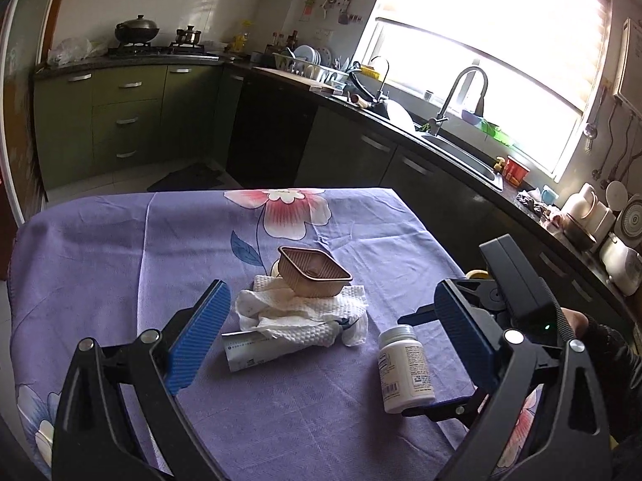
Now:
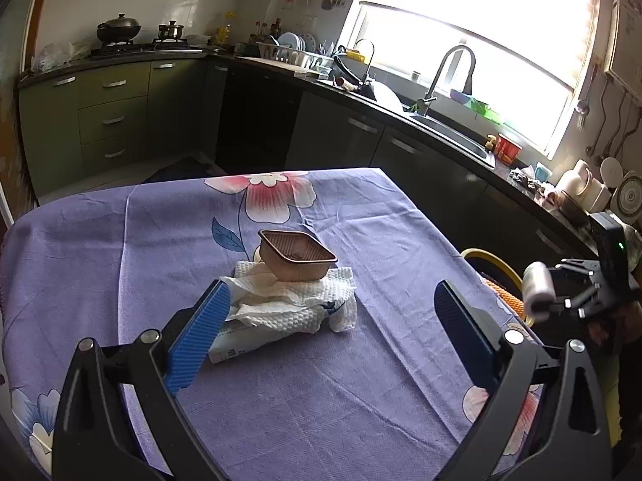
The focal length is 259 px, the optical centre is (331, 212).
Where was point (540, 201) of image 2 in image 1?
[545, 224]
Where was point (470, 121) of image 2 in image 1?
[480, 143]
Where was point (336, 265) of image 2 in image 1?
[350, 284]
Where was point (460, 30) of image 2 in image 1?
[473, 50]
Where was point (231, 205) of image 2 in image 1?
[250, 220]
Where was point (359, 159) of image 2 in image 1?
[370, 177]
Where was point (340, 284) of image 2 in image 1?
[353, 301]
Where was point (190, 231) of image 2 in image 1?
[209, 242]
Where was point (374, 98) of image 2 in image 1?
[387, 117]
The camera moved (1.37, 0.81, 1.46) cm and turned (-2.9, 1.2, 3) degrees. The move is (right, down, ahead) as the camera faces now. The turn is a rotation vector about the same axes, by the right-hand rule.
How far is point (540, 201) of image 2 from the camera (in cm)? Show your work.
Match in image 1: (545, 224)
Lens distortion: too large to triangulate
Depth by eye ≈ 68.6 cm
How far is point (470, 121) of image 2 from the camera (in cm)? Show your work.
Match in image 1: (480, 143)
Lens distortion: too large to triangulate
Depth by eye ≈ 115.3 cm
